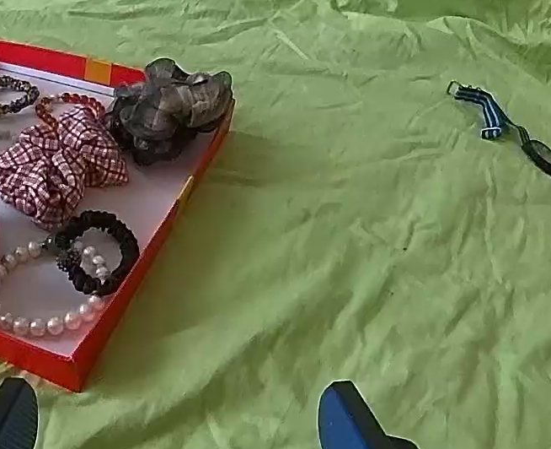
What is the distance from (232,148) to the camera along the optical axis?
0.400m

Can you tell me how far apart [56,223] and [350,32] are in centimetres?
44.2

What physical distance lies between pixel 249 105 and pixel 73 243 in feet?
0.736

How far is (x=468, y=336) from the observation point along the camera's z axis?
31.0cm

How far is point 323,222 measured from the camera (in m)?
0.357

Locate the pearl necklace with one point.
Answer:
[40, 325]

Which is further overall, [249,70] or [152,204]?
[249,70]

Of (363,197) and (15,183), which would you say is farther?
(363,197)

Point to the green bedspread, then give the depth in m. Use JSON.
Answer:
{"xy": [398, 261], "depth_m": 0.345}

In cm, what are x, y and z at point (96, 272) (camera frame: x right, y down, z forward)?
(-9.7, 2.6, 26.9)

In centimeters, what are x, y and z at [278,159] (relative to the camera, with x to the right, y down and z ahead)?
(0.3, -4.9, 39.8)

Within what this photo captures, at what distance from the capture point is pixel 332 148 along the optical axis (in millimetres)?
420

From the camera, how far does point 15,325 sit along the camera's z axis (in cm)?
23.3

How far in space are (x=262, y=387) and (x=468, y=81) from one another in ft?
1.559

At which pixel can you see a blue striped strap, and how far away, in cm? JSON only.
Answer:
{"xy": [537, 149], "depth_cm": 48.9}

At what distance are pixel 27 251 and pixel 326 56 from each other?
0.389 meters

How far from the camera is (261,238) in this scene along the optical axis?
0.333m

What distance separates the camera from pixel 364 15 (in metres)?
0.629

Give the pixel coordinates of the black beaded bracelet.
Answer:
(96, 252)

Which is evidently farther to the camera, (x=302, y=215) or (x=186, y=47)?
(x=186, y=47)

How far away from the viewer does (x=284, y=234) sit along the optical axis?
0.340m
